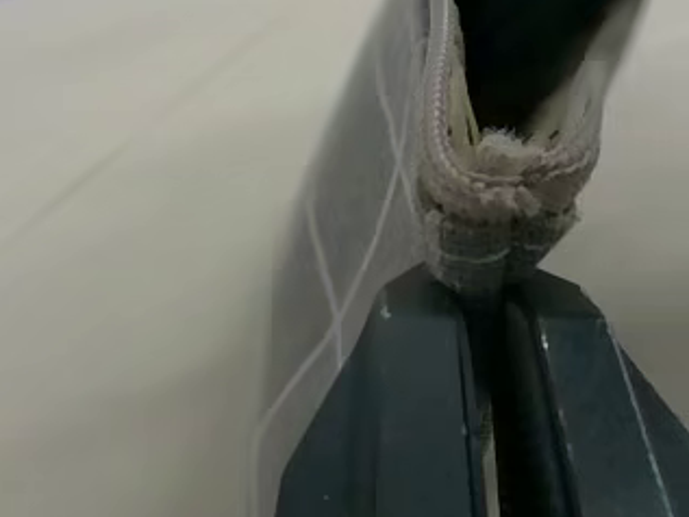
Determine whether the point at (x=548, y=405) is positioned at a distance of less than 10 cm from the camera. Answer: yes
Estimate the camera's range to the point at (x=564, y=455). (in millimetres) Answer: Somewhere near 64 mm.
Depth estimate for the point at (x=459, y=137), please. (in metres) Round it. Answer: Roughly 0.09 m.
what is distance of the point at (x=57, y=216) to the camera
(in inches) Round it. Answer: Depth: 15 in.
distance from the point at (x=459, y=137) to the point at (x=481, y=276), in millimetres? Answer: About 15 mm, straight-line.
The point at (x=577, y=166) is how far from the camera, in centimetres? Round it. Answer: 8 cm.
